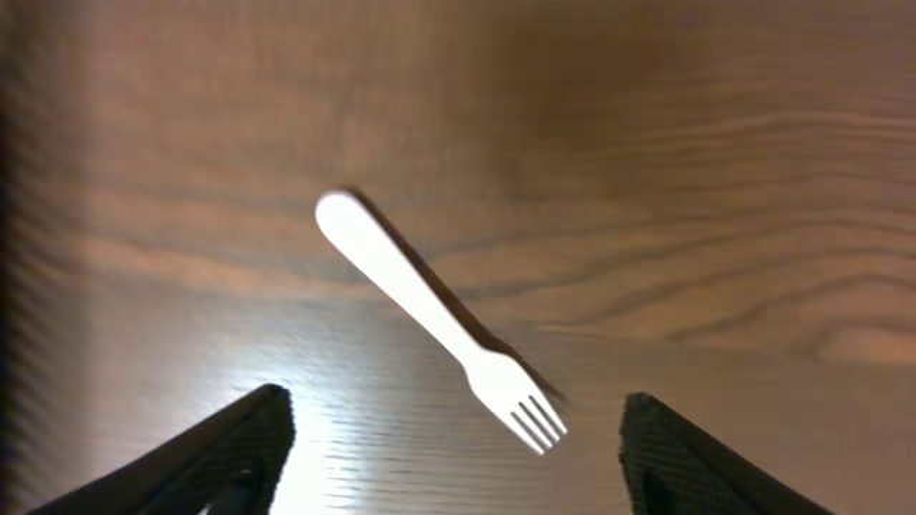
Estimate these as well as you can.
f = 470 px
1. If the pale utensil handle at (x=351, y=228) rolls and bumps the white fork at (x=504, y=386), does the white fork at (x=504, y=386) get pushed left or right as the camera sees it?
Right.
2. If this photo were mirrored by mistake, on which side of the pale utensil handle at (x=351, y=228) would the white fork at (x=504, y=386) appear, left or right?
Left.
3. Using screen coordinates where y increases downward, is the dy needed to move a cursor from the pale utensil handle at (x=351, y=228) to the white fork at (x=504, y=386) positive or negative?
Positive.
